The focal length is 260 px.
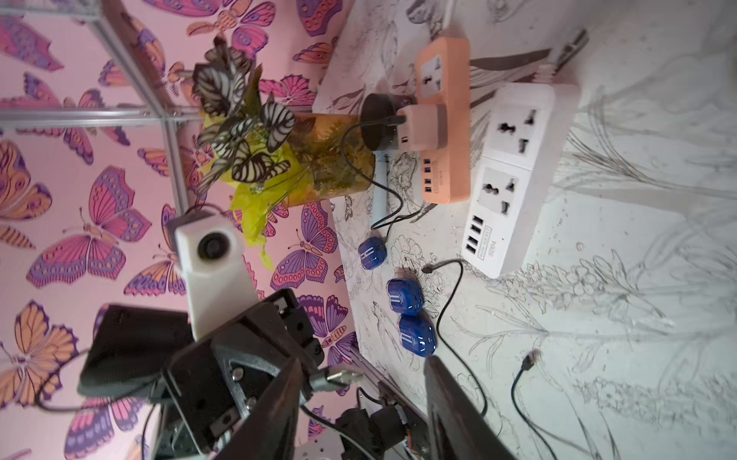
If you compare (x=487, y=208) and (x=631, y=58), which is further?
(x=487, y=208)

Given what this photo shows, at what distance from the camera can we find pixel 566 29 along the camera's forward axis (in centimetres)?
18.8

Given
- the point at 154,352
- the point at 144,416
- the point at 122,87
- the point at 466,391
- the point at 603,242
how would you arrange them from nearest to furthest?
the point at 603,242
the point at 154,352
the point at 466,391
the point at 122,87
the point at 144,416

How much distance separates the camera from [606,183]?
0.18m

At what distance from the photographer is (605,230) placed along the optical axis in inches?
7.42

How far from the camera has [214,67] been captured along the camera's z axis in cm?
32.6

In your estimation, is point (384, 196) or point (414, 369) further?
point (414, 369)

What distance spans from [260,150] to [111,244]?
1.940 feet

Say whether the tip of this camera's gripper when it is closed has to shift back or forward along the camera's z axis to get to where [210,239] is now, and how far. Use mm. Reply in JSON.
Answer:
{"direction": "forward", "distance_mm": 86}

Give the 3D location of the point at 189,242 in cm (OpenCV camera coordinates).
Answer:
(-11.3, 1.0, 17.0)

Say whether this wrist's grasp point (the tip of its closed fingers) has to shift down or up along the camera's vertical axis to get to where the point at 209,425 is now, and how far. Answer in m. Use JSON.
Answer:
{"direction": "down", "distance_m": 0.077}

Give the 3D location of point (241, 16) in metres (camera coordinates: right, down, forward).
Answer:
(-0.227, -0.367, 0.488)

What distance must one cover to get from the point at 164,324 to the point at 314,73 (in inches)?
25.64

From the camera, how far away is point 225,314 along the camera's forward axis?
0.20 meters

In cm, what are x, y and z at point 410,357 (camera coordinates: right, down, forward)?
(9.3, 23.7, 49.7)

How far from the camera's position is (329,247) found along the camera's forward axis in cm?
86.3

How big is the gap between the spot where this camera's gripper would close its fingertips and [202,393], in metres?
0.14

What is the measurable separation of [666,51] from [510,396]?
312 millimetres

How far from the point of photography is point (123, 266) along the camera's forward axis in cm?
66.2

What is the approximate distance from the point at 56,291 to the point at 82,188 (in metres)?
0.23

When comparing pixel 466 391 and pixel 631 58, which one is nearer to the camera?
pixel 631 58

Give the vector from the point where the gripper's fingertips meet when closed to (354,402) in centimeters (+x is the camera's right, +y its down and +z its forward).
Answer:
(-2.5, 49.1, 75.4)

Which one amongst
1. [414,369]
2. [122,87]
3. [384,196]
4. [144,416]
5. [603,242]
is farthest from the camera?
[144,416]

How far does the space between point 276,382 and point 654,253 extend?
23.5 centimetres

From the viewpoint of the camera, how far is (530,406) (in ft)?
0.89

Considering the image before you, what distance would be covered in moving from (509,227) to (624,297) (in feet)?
0.28

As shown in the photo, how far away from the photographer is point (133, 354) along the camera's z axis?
0.21 m
